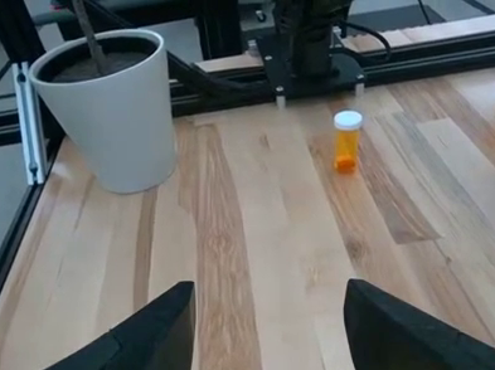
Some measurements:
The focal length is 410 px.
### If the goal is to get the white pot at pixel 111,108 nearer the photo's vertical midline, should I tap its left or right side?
left

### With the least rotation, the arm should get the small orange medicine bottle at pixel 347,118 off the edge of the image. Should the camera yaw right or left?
left

